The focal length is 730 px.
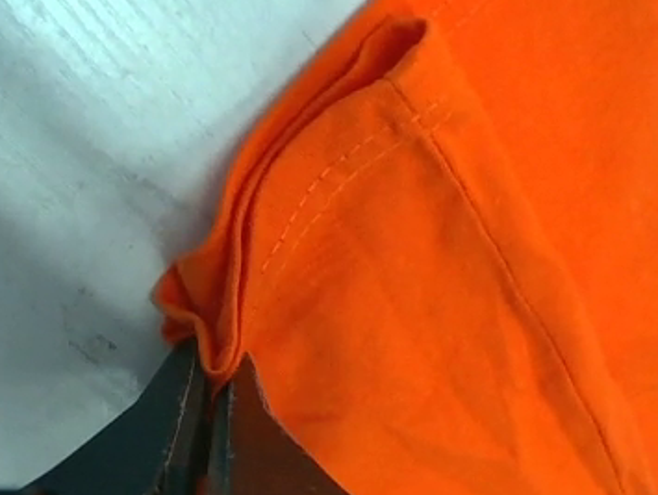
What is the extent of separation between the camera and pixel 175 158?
0.135m

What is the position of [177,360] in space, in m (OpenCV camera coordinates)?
(-0.027, 0.020, 0.129)

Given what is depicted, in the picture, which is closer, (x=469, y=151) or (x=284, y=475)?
(x=284, y=475)

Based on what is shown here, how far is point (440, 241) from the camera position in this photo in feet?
0.572

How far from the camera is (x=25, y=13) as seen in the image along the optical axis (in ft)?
0.374

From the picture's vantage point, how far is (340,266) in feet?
0.532

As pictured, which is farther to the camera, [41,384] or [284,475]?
[41,384]

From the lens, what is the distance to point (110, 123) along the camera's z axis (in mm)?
127

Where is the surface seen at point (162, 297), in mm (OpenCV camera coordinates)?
(-33, 10, 142)

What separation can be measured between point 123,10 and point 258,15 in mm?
25

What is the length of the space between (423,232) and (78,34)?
0.088 metres

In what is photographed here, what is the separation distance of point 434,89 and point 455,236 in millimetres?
35

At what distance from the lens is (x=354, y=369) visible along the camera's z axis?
17.2 centimetres

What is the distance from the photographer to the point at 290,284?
6.13 inches

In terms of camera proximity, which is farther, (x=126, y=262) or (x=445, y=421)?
(x=445, y=421)

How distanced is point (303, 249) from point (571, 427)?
11.2 centimetres

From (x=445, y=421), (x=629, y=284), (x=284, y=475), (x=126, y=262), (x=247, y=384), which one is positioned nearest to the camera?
(x=284, y=475)

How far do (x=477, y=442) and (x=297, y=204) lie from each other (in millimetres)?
91

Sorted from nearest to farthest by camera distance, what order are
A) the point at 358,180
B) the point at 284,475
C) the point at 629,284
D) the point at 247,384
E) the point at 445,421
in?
the point at 284,475, the point at 247,384, the point at 358,180, the point at 445,421, the point at 629,284

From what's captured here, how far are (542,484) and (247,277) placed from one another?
12.5cm

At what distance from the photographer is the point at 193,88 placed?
133mm

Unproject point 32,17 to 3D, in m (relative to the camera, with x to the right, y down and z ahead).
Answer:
(-0.048, -0.037, 0.115)

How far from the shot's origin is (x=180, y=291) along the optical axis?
5.65 inches
